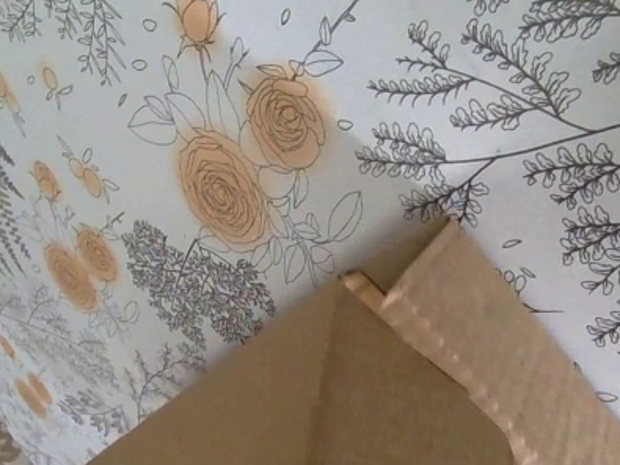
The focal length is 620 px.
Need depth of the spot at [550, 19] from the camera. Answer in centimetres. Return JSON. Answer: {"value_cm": 11.9}
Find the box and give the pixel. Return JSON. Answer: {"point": [421, 385]}
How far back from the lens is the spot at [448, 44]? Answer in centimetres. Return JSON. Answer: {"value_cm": 13.4}
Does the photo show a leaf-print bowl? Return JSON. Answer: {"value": false}
